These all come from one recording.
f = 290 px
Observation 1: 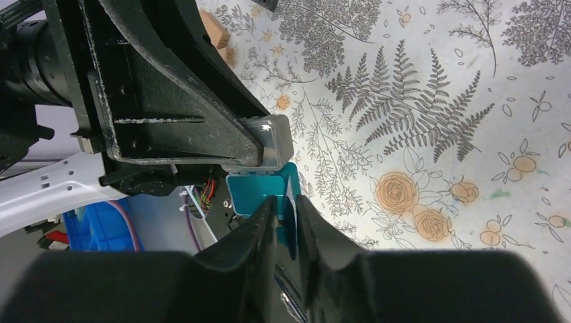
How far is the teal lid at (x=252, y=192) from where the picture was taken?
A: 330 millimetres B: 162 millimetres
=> B
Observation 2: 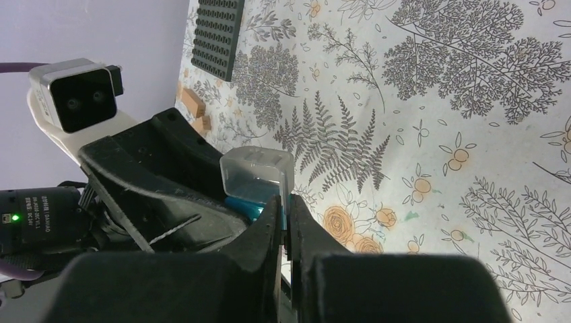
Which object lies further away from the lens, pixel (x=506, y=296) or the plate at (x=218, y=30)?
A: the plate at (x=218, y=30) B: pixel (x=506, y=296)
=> A
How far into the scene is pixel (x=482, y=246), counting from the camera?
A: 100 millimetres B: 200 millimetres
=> B
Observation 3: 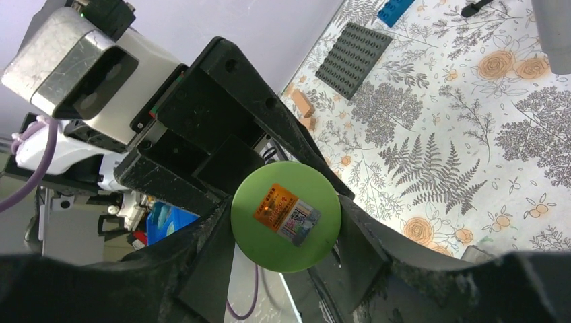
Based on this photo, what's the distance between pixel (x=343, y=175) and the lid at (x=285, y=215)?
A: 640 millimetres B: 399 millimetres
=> B
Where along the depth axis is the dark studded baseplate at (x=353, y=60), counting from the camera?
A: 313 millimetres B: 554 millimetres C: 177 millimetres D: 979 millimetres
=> B
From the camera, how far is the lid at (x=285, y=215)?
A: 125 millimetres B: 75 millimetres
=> A
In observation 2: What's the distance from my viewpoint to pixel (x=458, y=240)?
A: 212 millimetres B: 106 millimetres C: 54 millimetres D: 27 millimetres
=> A
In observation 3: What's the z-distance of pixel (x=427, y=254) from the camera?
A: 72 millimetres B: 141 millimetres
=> A
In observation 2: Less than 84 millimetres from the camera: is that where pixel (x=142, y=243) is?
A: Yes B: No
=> B
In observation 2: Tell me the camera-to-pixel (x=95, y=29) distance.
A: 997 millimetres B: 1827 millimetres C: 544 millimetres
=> C
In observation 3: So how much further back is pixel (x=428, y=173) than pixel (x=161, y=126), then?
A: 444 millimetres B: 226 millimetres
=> B
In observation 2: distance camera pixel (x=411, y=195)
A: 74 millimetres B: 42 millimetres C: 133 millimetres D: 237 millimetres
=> D
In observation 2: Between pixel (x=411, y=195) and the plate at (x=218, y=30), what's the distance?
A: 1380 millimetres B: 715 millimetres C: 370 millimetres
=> C
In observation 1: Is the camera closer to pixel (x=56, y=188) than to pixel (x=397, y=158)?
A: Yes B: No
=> B
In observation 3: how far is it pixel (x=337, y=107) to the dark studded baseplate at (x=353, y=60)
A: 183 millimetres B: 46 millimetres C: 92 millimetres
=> C
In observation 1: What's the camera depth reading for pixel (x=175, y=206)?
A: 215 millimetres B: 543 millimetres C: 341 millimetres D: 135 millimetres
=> B
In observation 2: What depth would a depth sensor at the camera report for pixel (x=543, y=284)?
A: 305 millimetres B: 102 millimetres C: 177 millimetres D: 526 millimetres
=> C
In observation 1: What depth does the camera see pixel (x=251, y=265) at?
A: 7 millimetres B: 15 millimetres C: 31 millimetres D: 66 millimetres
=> D
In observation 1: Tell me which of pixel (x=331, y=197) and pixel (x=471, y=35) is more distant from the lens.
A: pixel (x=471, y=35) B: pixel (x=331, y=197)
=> B
